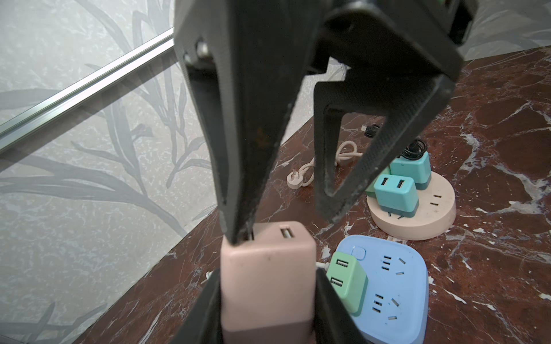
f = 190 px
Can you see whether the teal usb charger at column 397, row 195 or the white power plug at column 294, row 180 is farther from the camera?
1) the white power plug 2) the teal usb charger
1
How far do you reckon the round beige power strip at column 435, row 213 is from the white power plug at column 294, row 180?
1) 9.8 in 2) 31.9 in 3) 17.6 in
1
